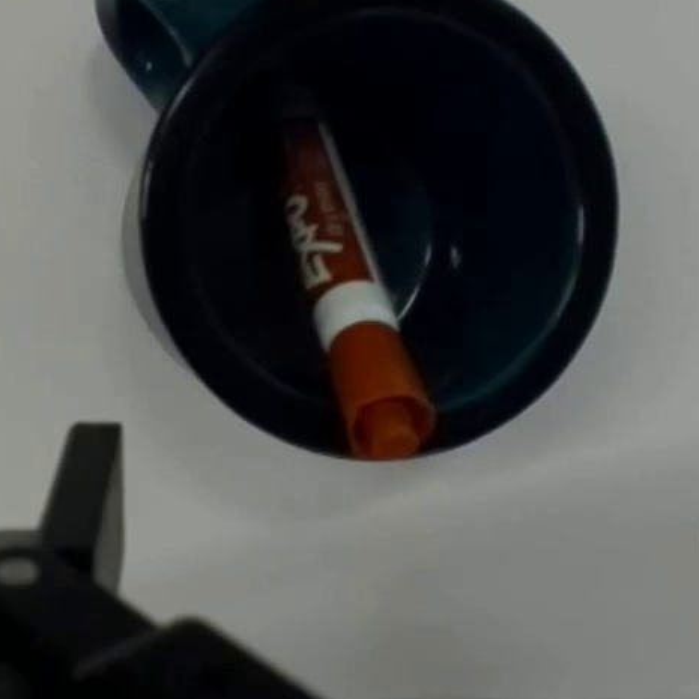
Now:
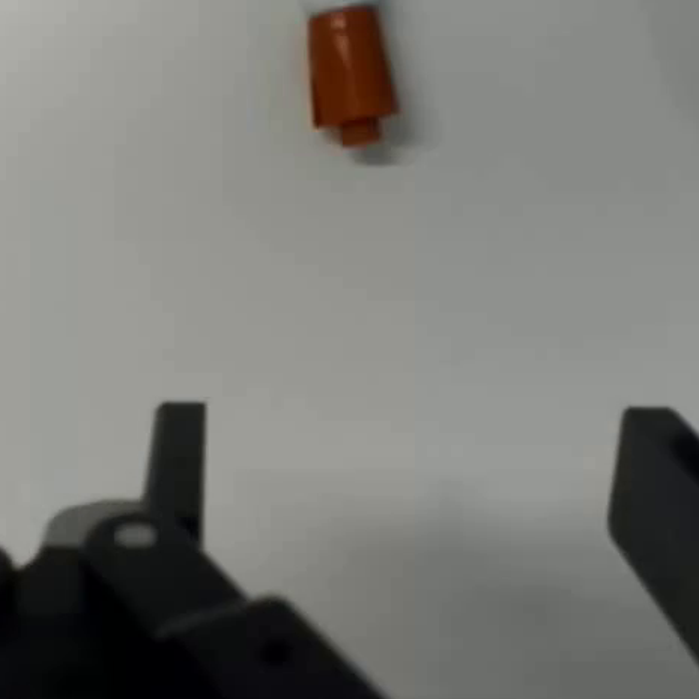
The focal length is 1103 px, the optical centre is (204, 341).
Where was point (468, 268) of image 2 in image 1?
hidden
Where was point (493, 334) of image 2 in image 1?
hidden
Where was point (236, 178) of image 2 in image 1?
out of view
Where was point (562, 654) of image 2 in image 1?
out of view
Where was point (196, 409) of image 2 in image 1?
on the gripper
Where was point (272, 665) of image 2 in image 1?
on the gripper
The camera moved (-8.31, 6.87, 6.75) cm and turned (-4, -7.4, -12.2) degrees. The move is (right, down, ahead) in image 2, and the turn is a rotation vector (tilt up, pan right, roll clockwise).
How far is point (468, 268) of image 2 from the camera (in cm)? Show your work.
Match in image 1: hidden, so can't triangulate
Depth ~ 25.3 cm
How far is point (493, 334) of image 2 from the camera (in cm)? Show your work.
Match in image 1: hidden, so can't triangulate
Depth ~ 25.5 cm
